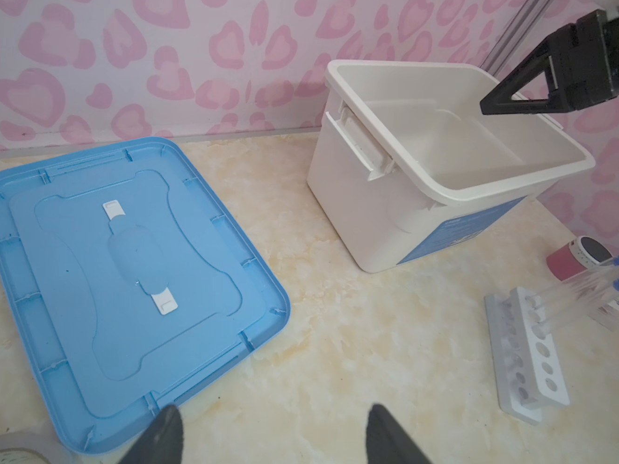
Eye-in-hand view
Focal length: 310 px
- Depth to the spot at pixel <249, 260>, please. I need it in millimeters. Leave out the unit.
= 390
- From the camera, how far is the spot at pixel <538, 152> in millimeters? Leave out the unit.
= 516
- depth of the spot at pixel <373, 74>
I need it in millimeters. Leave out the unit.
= 454
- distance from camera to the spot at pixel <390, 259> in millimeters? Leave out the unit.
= 427
